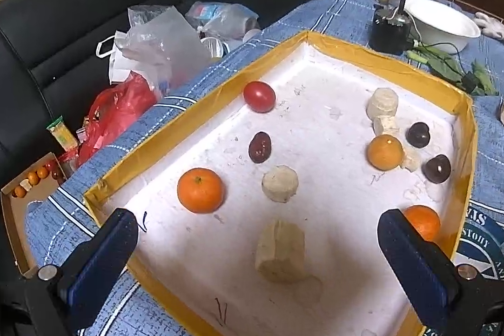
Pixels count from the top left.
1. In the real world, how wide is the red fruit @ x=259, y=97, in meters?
about 0.030 m
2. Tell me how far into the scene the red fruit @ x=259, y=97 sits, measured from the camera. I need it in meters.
about 0.265 m
